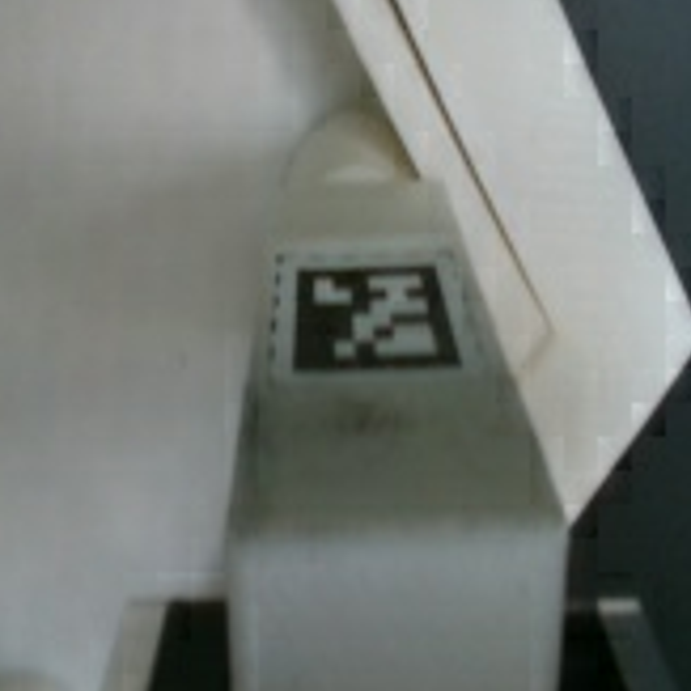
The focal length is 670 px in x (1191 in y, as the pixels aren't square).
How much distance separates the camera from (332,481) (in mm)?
62

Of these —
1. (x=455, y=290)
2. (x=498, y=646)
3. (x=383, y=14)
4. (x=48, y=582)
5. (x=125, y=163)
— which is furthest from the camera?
(x=48, y=582)

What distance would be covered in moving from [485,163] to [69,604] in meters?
0.117

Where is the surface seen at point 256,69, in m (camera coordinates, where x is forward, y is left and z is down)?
(0.140, 0.019, -0.033)

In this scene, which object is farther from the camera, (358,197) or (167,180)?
(167,180)

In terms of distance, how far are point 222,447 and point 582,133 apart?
88 mm

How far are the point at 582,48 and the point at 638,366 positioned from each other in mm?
41

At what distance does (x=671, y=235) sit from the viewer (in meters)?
0.153

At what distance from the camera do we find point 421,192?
11.1 cm

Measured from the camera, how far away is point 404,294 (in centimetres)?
8.2

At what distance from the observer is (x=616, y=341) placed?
0.127 m

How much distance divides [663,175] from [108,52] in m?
0.122

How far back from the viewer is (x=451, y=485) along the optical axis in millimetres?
61

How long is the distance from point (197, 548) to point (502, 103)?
0.094 m

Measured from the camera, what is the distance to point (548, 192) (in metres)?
0.120

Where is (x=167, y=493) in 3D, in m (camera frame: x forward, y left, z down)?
(0.160, 0.042, 0.020)

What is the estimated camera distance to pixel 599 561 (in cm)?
17.1

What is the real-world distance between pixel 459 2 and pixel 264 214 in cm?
5.2

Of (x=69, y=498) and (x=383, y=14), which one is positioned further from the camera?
(x=69, y=498)

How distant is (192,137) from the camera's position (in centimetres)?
14.2

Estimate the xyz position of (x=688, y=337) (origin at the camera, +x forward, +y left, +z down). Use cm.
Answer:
(12.7, -6.4, -0.1)

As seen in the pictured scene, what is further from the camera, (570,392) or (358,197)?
(570,392)

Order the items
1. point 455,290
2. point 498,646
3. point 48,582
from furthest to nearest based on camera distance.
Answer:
point 48,582, point 455,290, point 498,646
